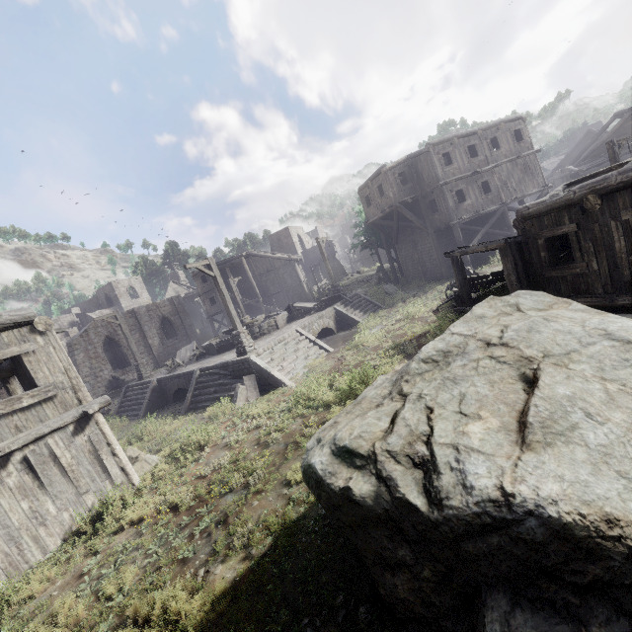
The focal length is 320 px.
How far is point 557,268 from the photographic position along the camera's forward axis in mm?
9516

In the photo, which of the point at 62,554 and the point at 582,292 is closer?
the point at 62,554

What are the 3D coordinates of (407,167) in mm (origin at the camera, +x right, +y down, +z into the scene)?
(6906, -11236, 23891)

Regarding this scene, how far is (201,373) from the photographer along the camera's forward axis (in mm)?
15445

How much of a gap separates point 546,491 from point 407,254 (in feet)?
88.7

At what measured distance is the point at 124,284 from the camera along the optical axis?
59.9 m

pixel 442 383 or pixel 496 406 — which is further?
pixel 442 383

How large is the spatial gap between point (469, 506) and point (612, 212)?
8.91m

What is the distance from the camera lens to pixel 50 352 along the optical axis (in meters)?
8.31

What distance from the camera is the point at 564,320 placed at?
16.6ft

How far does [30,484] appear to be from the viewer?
7.39m

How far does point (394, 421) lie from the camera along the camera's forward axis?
151 inches

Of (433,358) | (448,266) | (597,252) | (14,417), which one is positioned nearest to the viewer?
(433,358)

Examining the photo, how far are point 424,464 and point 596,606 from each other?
61.9 inches

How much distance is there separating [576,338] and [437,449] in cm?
302

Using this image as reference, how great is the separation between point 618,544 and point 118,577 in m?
7.34

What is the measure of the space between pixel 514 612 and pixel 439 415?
173 cm

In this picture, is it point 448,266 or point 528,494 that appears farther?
point 448,266

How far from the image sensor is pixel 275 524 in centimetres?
555

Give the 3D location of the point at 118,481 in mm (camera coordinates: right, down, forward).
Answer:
(-5455, 4580, 8750)

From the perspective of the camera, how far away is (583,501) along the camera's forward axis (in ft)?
8.54

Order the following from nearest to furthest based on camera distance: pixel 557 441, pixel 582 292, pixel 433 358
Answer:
1. pixel 557 441
2. pixel 433 358
3. pixel 582 292

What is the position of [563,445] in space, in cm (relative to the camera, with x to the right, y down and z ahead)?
(240, 126, 307)
